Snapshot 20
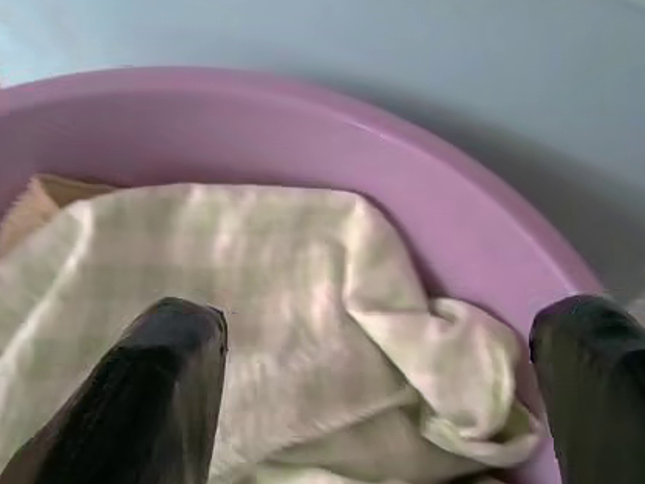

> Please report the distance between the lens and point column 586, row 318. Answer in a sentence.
The range from the camera to point column 586, row 318 is 92mm.
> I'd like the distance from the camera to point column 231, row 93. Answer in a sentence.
Point column 231, row 93 has a depth from the camera of 231mm.
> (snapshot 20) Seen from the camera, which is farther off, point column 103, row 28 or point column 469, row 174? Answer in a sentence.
Between point column 103, row 28 and point column 469, row 174, the one lying at greater depth is point column 103, row 28.
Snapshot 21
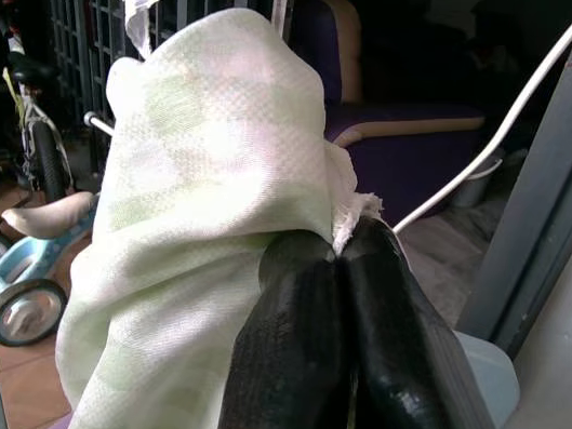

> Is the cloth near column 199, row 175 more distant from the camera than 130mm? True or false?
False.
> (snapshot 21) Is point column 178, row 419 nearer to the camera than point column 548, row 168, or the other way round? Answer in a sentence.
Between point column 548, row 168 and point column 178, row 419, the lens is nearest to point column 178, row 419.
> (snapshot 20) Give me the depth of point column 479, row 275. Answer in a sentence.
From the lens, point column 479, row 275 is about 230mm away.
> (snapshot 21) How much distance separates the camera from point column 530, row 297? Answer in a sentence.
Along the camera's viewing axis, point column 530, row 297 is 547mm out.
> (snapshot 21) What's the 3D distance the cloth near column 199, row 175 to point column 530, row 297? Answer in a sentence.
A straight line from the cloth near column 199, row 175 to point column 530, row 297 would be 573mm long.
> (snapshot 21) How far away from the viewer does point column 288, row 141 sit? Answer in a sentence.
The estimated depth of point column 288, row 141 from the camera is 84mm.
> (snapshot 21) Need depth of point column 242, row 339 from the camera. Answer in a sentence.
From where the picture was taken, point column 242, row 339 is about 64mm away.
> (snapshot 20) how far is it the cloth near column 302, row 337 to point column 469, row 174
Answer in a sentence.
The direct distance between the cloth near column 302, row 337 and point column 469, row 174 works out to 85mm.
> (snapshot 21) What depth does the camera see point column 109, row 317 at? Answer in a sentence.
The distance from the camera to point column 109, row 317 is 106mm.
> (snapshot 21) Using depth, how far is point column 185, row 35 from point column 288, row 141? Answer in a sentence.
Measured point to point, point column 185, row 35 and point column 288, row 141 are 32mm apart.
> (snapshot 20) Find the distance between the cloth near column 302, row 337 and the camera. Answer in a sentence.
From where the picture was taken, the cloth near column 302, row 337 is about 235mm away.
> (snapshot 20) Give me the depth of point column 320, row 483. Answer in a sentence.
The distance between the lens and point column 320, row 483 is 200mm.
